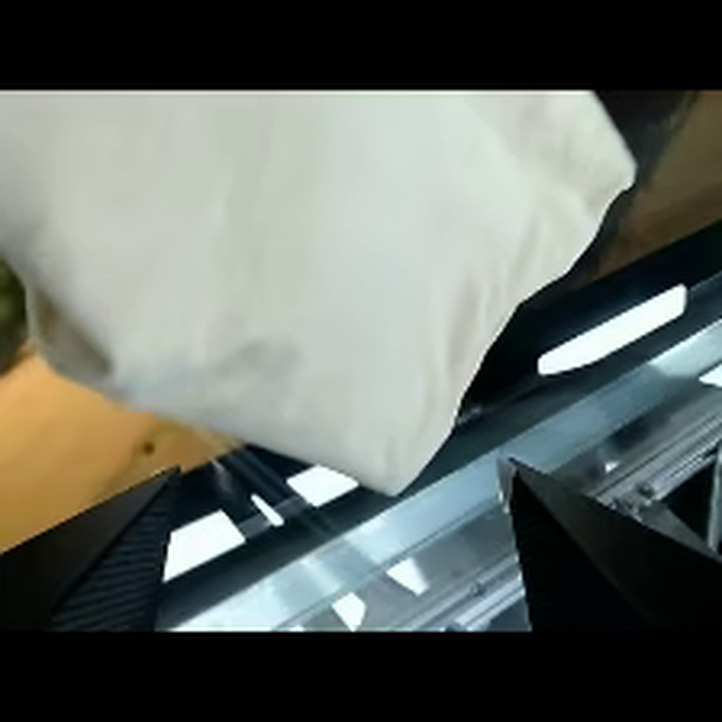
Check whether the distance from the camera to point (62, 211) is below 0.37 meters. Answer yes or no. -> yes
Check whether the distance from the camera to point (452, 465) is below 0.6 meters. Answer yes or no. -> yes
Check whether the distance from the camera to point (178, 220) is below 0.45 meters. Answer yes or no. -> yes
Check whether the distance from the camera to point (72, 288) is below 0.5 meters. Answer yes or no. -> yes
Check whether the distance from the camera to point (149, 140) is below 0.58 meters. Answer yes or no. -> yes
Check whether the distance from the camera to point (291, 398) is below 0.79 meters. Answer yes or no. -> yes
